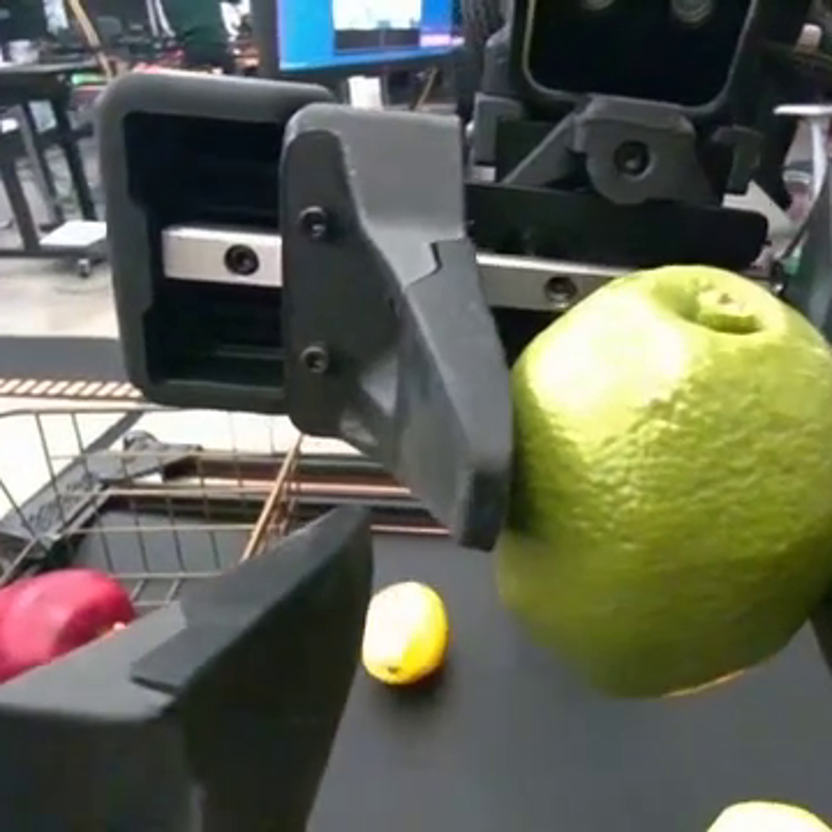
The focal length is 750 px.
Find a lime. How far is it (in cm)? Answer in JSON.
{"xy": [687, 488], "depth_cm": 7.9}
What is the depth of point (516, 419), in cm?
8.9
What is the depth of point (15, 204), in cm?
364.3
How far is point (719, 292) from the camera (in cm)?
8.9
